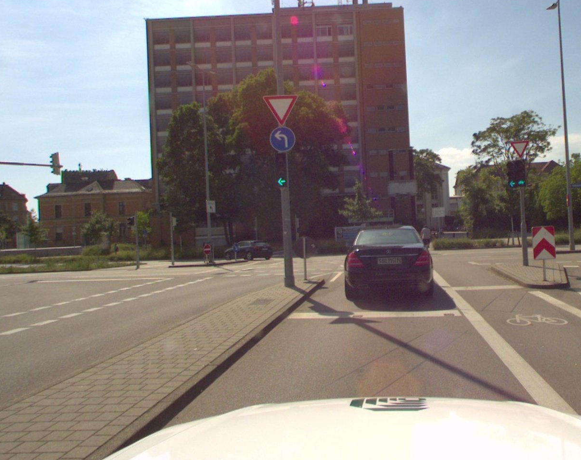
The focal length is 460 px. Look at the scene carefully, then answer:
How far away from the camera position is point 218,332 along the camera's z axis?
260 inches

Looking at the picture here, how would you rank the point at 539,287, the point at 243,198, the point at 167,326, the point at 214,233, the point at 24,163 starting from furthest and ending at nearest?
the point at 214,233 → the point at 243,198 → the point at 24,163 → the point at 539,287 → the point at 167,326

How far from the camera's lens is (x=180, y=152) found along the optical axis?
50700 millimetres

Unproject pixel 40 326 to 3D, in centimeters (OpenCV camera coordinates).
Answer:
(-427, 168, 931)

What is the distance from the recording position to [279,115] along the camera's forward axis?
11438 millimetres

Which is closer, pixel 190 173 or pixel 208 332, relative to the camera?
pixel 208 332

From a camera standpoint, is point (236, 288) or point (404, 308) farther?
point (236, 288)

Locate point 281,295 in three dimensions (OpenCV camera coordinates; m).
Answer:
(-0.10, 1.31, 9.75)

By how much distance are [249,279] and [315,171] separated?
3777cm

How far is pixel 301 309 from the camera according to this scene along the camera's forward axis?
28.7 ft

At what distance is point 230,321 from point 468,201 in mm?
70662

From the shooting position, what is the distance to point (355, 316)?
7.70 m

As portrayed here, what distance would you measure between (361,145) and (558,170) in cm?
4007

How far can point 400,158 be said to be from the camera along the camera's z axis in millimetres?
74659

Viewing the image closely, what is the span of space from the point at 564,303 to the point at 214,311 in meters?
6.17

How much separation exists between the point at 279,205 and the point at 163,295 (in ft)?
120

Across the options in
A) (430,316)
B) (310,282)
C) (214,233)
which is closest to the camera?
(430,316)

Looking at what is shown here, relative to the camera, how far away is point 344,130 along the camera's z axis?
54.6m

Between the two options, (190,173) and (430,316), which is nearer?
(430,316)

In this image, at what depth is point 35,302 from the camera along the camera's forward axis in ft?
45.7

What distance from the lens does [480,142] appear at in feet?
203

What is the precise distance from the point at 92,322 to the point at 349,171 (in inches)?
2741

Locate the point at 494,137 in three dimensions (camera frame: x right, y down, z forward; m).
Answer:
(30.19, -13.54, 64.13)
